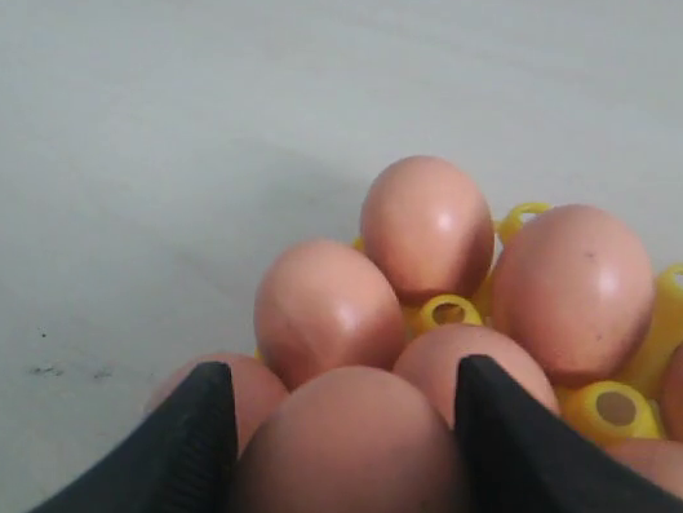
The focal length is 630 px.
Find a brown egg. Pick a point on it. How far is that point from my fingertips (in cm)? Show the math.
Where the fingertips would meet: at (343, 408), depth: about 12.0 cm
Brown egg: at (428, 231), depth: about 18.4 cm
Ahead = object depth - fingertip depth = 18.4 - 12.0 = 6.4 cm
Right of the fingertips: about 2.5 cm
Down from the fingertips: about -3.3 cm
Straight-line distance = sqrt(ahead^2 + right^2 + down^2) = sqrt(6.4^2 + 2.5^2 + (-3.3)^2) = 7.6 cm
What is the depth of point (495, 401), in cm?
9.7
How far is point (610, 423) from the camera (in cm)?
15.2
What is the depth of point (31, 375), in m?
0.257
